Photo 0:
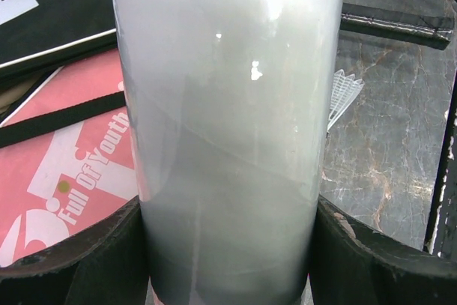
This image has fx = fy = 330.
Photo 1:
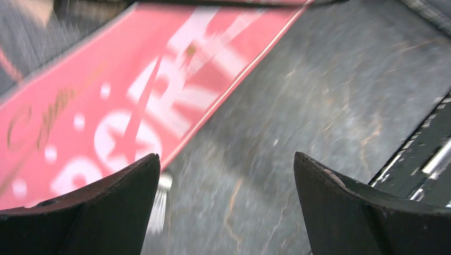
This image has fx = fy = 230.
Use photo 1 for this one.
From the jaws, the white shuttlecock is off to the left as seen in the photo.
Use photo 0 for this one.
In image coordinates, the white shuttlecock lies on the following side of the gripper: right.
